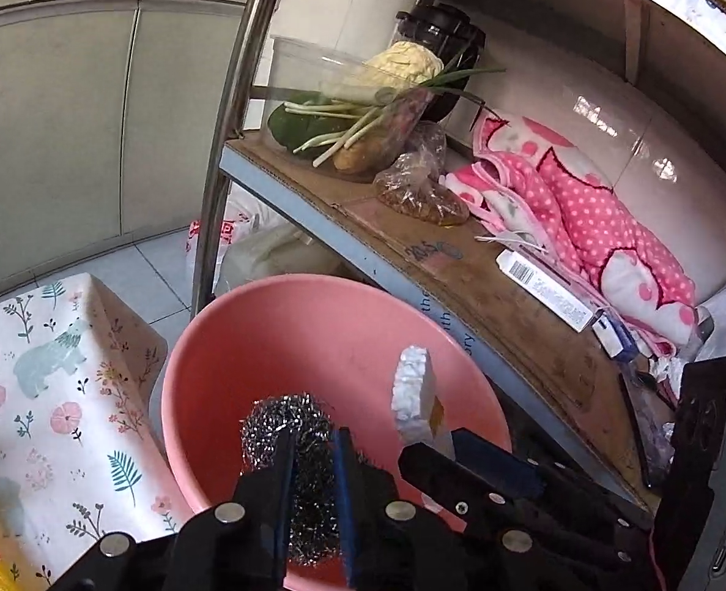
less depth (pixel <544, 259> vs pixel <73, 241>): pixel <544, 259>
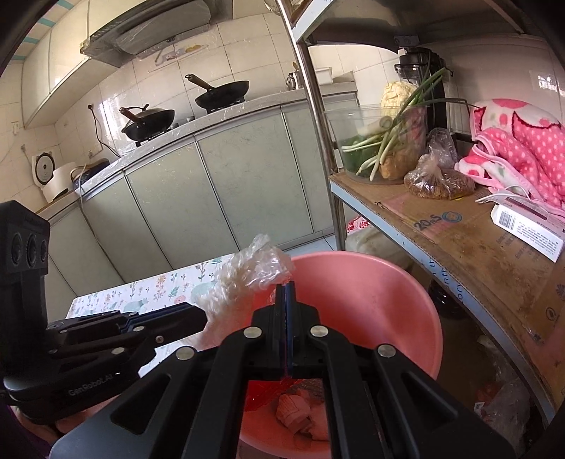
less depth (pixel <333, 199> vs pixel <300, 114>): pixel <333, 199>
